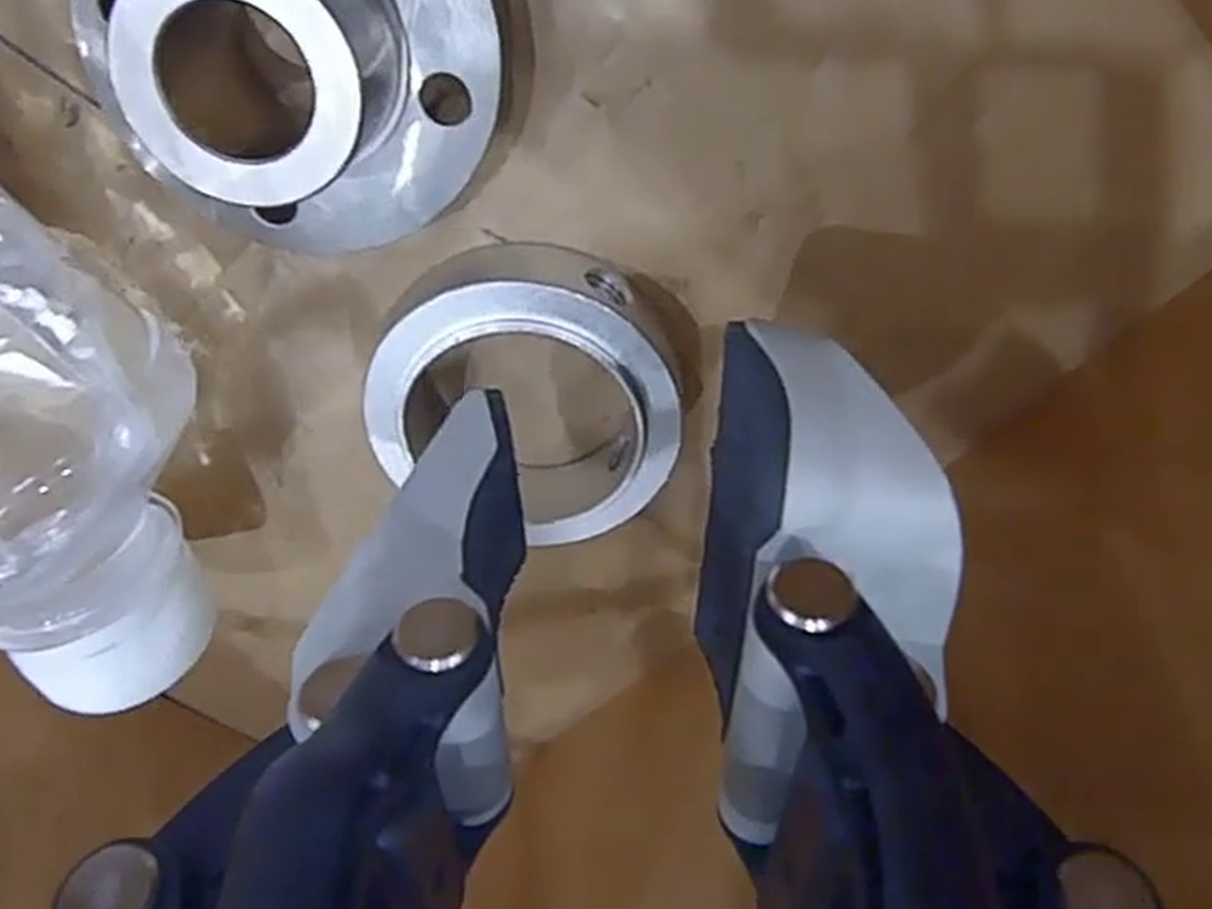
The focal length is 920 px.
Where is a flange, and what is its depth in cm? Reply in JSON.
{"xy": [285, 16], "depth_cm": 11.0}
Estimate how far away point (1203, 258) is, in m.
0.153
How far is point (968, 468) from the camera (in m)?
0.171
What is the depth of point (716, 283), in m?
0.153
